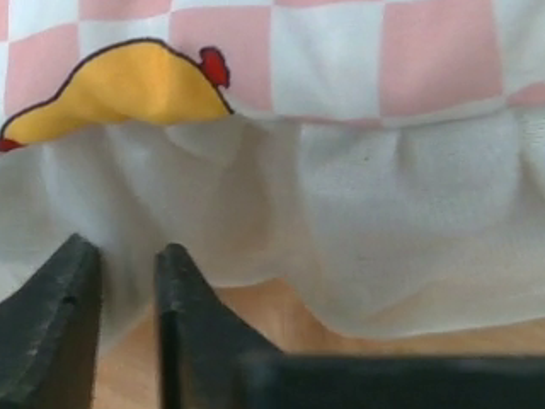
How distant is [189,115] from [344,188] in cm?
2.6

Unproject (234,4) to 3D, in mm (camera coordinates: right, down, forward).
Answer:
(-6, -30, 107)

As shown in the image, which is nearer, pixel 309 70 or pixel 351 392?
pixel 351 392

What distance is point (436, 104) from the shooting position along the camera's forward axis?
101 mm

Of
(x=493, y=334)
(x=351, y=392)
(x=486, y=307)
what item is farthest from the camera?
(x=493, y=334)

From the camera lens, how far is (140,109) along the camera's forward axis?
11.2 cm

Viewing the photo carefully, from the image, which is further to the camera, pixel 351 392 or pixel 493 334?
pixel 493 334

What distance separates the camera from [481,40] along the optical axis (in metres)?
0.095

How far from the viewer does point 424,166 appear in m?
0.110

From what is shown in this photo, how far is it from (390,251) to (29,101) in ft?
0.211

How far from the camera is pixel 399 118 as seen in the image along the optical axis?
103 millimetres

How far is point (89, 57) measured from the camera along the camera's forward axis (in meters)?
0.111

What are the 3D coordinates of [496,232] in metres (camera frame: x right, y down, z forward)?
(0.034, 0.004, 0.119)

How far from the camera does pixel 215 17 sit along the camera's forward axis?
0.352 feet

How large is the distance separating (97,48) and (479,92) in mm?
56

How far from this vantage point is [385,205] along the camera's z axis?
4.55 inches

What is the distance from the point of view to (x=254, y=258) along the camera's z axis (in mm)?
153

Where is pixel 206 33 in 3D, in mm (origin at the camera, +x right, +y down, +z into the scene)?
(-10, -25, 107)

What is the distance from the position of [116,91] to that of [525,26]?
0.058 meters

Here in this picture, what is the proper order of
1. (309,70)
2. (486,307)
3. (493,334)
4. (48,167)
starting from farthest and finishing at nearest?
1. (493,334)
2. (486,307)
3. (48,167)
4. (309,70)

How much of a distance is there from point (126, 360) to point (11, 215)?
4.62 inches
